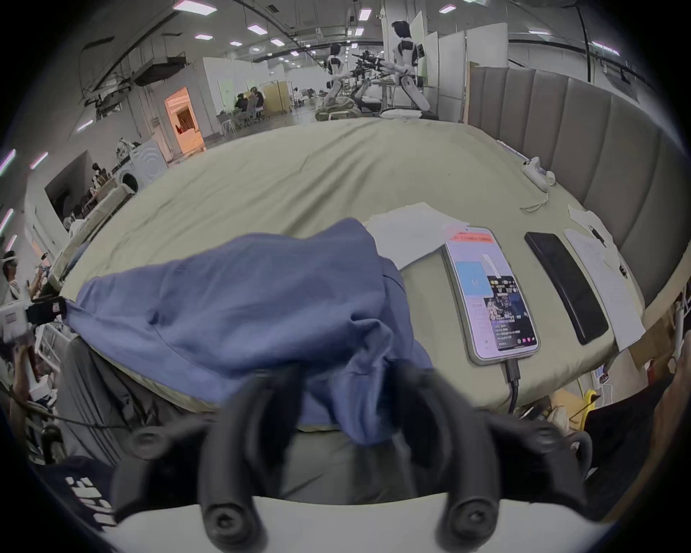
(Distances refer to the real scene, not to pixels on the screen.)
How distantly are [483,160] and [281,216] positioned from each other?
0.472 meters

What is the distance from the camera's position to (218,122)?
4.604 m

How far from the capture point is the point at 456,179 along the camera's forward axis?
0.296 meters

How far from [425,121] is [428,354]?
1024mm

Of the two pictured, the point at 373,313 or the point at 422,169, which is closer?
the point at 373,313

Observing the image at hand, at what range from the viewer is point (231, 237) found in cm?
23.9

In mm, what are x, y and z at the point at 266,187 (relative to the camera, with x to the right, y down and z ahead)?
(-140, -159, 324)

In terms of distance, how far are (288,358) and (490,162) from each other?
55.7 cm

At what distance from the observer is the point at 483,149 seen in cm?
42.5

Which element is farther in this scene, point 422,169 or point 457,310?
point 422,169

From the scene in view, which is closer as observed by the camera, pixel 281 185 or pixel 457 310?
pixel 457 310

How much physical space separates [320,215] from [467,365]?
22.3 centimetres

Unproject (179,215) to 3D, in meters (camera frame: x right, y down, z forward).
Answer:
(-0.341, -0.125, 0.317)

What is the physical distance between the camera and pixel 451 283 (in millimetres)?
166

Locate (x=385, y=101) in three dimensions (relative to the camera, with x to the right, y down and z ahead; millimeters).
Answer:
(838, -3631, 3171)

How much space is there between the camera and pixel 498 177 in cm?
30.7

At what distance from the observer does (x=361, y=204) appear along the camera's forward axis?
0.255 metres

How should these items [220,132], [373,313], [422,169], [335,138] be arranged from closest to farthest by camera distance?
[373,313] → [422,169] → [335,138] → [220,132]

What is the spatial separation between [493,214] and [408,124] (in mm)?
666

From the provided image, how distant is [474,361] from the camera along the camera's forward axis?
0.396 feet

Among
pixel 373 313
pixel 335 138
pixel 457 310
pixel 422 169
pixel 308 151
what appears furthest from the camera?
pixel 335 138

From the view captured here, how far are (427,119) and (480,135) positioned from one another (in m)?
1.775

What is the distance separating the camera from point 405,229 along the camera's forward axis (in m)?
0.213
